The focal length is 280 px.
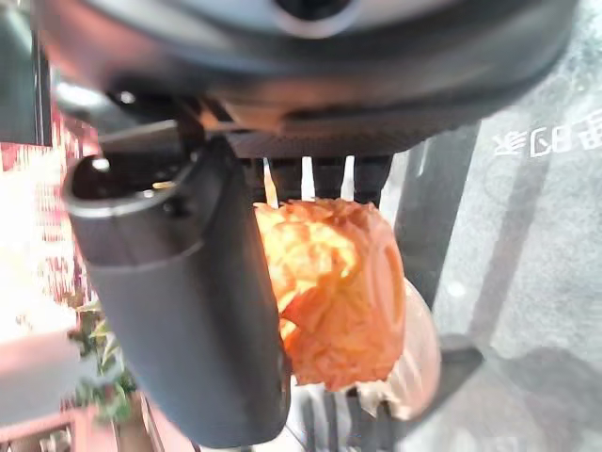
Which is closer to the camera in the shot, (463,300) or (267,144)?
(267,144)

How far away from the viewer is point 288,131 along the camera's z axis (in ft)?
0.198

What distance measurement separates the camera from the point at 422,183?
30.3 cm

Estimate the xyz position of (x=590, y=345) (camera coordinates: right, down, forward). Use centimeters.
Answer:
(21.8, 8.3, 20.9)

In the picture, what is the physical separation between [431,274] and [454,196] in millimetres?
86

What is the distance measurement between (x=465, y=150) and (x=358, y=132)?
0.849 feet

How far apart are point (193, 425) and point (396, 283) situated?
83 mm

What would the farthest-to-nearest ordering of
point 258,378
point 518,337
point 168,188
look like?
1. point 518,337
2. point 258,378
3. point 168,188

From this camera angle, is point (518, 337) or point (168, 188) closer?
point (168, 188)

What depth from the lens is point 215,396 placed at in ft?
0.223

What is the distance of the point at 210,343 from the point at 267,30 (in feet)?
0.189

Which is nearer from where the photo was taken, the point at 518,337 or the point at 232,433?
the point at 232,433

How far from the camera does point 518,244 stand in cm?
24.1

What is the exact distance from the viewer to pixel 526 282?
0.784 feet

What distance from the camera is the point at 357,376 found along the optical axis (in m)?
0.101

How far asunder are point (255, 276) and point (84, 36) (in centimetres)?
5.0

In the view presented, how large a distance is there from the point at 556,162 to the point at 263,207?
0.775 feet

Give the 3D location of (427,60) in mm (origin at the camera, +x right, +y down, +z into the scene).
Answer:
(20, -27, 44)

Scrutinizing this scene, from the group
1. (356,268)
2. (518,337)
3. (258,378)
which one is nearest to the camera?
(258,378)

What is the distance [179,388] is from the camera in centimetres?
6.5

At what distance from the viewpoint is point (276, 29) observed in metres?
0.040

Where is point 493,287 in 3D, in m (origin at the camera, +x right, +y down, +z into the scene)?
(0.177, 0.049, 0.260)

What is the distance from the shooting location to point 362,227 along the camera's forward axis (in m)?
0.111
